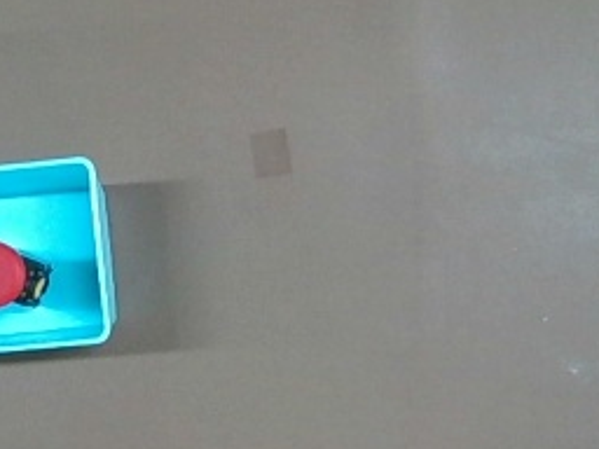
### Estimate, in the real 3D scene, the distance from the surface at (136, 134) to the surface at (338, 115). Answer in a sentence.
My estimate is 13.2 cm.

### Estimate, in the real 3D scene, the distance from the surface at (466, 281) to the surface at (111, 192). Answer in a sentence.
My estimate is 24.1 cm.

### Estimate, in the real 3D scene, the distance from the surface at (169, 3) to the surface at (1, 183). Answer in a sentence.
My estimate is 16.0 cm.

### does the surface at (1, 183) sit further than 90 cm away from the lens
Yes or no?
No

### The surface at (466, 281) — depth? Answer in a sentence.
The surface at (466, 281) sits about 60.4 cm away.

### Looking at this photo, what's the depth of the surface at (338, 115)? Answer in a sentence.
It's roughly 60.7 cm from the lens.

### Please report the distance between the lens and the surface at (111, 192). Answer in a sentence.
Its depth is about 59.8 cm.

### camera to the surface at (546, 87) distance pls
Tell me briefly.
Depth: 61.3 cm.

